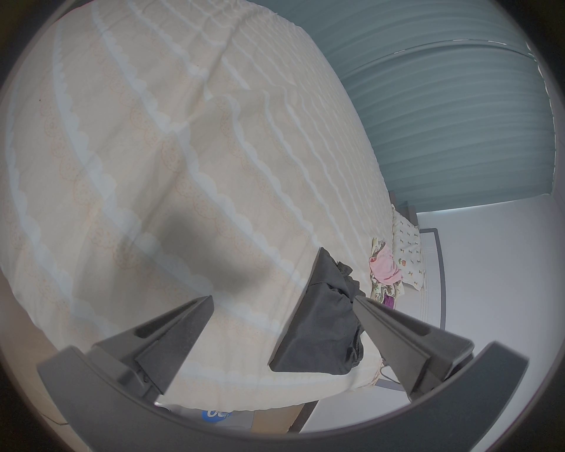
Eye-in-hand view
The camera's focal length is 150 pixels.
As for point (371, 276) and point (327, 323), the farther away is point (371, 276).
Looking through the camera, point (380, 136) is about 45.3in away.
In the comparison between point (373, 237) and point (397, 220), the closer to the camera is point (373, 237).
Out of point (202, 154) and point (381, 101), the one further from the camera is point (381, 101).
